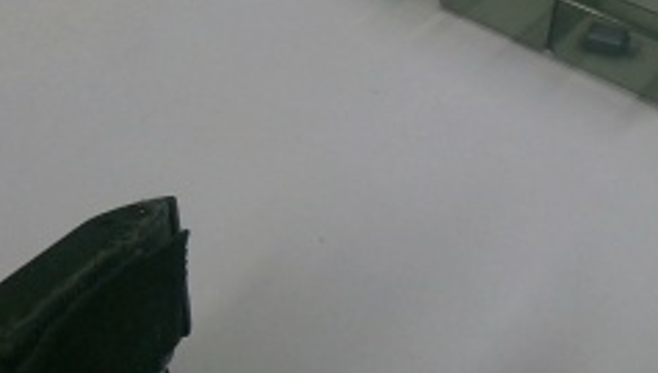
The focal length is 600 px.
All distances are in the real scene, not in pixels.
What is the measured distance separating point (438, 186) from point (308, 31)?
116mm

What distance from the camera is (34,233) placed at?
0.776 feet

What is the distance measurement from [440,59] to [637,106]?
0.090 meters

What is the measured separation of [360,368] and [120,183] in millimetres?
123

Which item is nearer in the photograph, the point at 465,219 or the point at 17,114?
the point at 465,219

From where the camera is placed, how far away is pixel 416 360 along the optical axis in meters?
0.185

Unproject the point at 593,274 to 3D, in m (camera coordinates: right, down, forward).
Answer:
(0.090, 0.030, 0.194)

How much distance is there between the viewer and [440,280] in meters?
0.201

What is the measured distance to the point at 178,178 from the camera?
24.5 centimetres

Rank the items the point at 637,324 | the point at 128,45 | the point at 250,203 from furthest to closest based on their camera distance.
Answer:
the point at 128,45 → the point at 250,203 → the point at 637,324

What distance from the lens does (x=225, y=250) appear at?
221mm

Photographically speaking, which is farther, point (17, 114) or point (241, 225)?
point (17, 114)

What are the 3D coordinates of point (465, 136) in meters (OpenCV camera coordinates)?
(0.057, -0.020, 0.241)

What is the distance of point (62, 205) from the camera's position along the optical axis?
24.4cm

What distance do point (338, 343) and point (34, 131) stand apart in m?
0.166

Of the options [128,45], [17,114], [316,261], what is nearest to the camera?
[316,261]

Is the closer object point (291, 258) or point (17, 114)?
point (291, 258)

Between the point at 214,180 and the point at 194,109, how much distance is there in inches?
1.73

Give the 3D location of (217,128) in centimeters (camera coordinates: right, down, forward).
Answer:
(-4.5, -2.4, 26.1)

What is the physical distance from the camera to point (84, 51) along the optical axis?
0.305m

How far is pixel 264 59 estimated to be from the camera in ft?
0.944

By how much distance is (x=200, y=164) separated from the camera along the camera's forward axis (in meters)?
0.249

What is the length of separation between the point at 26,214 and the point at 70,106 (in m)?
0.059
